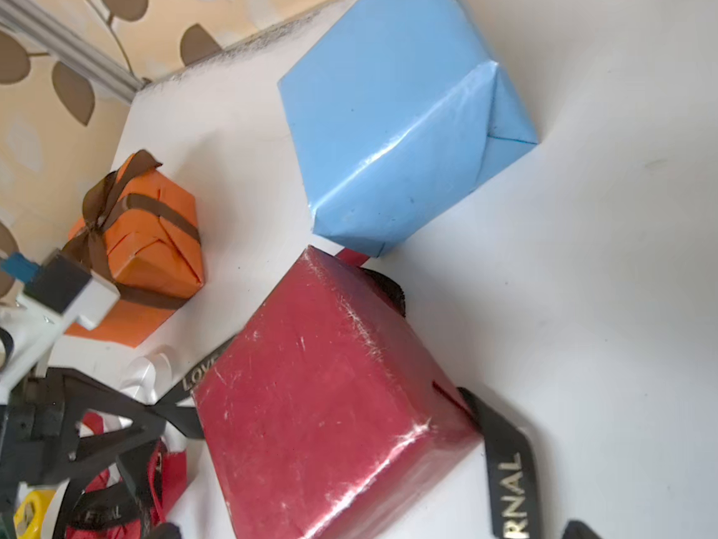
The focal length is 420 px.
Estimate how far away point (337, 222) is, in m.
0.275
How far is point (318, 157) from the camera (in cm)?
27.2
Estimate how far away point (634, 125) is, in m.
0.247
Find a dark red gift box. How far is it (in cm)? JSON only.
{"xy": [336, 421], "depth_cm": 21.3}
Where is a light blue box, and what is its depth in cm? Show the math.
Pixel: (403, 104)
Opposite edges: (301, 168), (483, 40)
Size in the image = √((483 - 301)² + (168 - 40)²) = 223 px
Real size ≈ 12.6 cm
Depth = focal length · real size / size in the image = 420 · 12.6 / 223 = 23.7 cm
